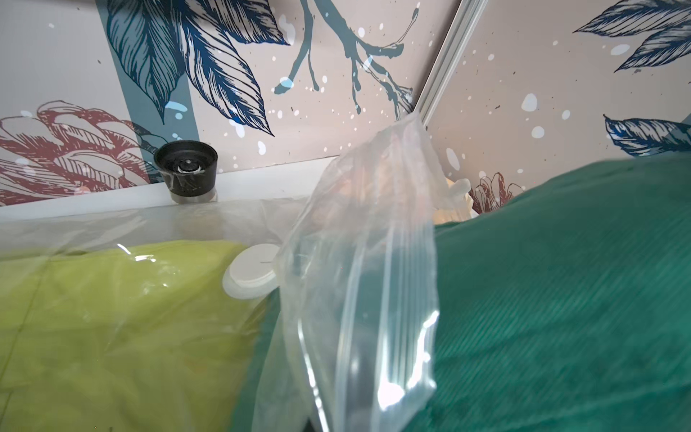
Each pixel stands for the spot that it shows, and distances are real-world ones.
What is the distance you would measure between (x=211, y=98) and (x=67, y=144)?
202 millimetres

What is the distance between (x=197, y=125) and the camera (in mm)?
427

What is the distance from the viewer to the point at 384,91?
0.642 metres

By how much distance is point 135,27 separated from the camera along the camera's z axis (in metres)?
0.316

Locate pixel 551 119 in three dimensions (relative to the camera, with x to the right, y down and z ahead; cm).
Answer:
(42.9, -17.7, 49.9)

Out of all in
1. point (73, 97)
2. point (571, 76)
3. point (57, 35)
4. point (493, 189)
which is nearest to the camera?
point (57, 35)

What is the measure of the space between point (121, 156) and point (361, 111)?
0.499 metres

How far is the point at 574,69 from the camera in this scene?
1.498ft

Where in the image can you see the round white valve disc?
(252, 271)

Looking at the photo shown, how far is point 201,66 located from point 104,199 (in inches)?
9.39

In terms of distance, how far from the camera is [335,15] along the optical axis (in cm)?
45.5

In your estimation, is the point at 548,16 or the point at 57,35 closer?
the point at 57,35

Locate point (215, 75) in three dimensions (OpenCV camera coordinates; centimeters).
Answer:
(-21.3, -21.0, 40.1)

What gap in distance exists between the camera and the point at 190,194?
28.5 centimetres

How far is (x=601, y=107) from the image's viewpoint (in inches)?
17.31

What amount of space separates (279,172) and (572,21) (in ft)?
2.021

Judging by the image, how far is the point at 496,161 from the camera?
0.601 m

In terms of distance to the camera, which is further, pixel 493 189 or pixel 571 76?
pixel 493 189
